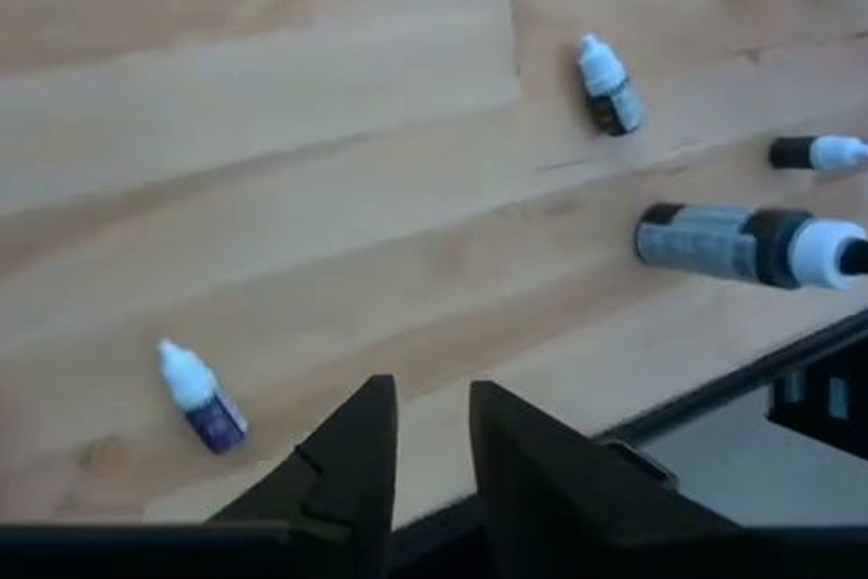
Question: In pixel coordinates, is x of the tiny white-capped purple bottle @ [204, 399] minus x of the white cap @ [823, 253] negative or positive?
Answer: negative

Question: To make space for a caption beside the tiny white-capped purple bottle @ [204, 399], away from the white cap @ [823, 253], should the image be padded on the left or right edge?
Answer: left

